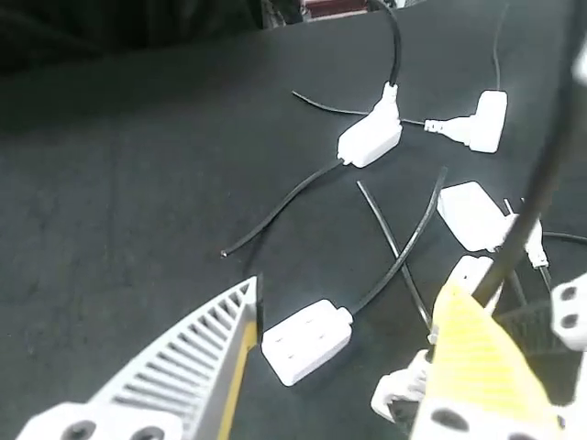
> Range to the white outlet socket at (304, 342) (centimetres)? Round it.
~23 centimetres
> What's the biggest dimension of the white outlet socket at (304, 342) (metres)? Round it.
~0.06 metres
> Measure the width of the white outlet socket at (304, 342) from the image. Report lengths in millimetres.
~32 millimetres
